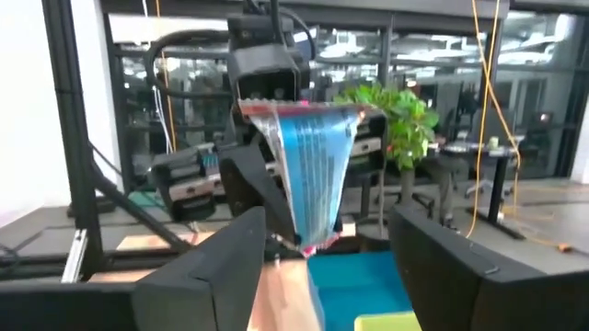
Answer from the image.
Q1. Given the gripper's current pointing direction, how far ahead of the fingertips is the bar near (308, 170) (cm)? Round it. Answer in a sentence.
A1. The gripper's remaining advance to be level with the bar near (308, 170) is 2 cm.

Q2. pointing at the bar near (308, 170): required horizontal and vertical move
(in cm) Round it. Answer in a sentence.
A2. The lateral and vertical move bringing the gripper in line with the bar near (308, 170) is 1 cm to the left and 1 cm up.

